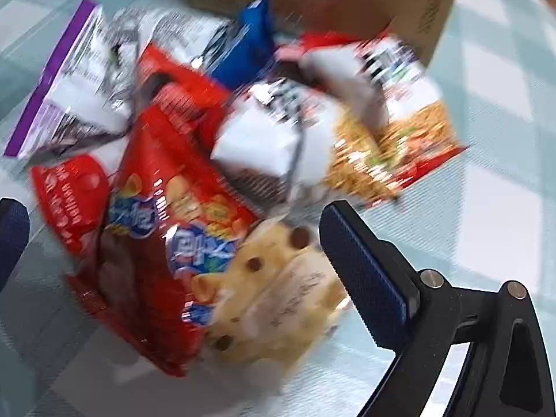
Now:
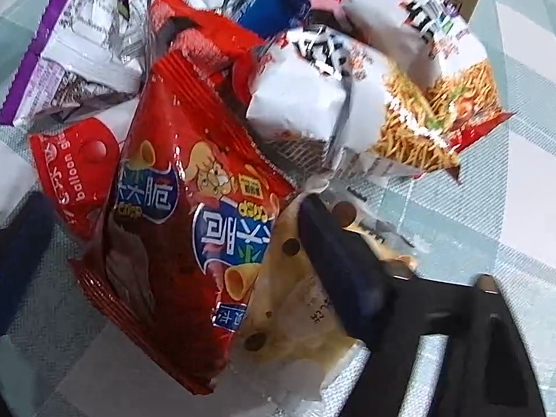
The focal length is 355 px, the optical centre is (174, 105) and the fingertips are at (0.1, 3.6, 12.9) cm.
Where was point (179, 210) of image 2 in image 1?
[157, 229]
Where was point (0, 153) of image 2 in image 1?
[2, 181]
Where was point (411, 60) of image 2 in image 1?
[364, 105]
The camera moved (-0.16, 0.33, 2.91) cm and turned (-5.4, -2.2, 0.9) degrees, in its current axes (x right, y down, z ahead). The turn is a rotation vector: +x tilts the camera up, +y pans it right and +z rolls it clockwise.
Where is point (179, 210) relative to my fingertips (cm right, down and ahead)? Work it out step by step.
Match in image 1: (157, 229)
Lens distortion: too large to triangulate
Estimated depth ~ 9.3 cm
Right of the camera = (x - centre x) * depth / focal length = (179 - 174) * 9.3 / 355 = 0.1 cm
Down from the camera = (y - centre y) * depth / focal length = (210 - 105) * 9.3 / 355 = 2.8 cm
From the fingertips = (right, down, depth) - fingertips = (0.1, 2.8, 9.3) - (0.1, 3.6, 12.9) = (0.0, -0.8, -3.6) cm
Between the fingers? maybe
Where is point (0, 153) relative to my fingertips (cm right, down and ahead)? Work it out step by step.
Match in image 1: (2, 181)
Lens distortion: too large to triangulate
Estimated depth ~ 19.4 cm
Right of the camera ~ -10.5 cm
Down from the camera ~ 2.9 cm
From the fingertips = (right, down, depth) - fingertips = (-10.5, 2.9, 19.4) - (0.1, 3.6, 12.9) = (-10.6, -0.7, 6.5) cm
Between the fingers? no
